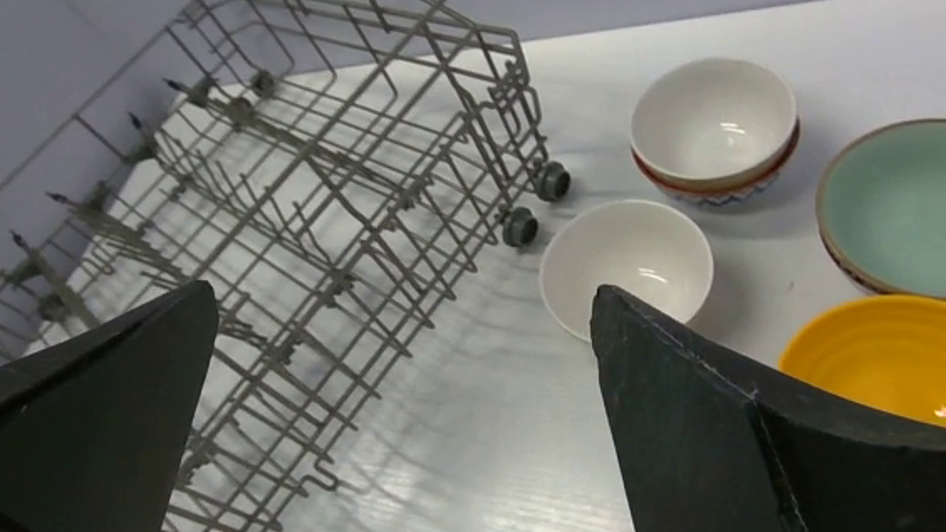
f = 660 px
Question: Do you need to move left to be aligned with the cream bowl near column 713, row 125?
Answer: no

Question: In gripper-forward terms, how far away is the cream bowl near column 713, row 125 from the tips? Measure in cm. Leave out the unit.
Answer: 30.9

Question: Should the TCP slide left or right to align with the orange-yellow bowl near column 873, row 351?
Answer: right

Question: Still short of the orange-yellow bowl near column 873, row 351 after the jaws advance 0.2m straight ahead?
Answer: no

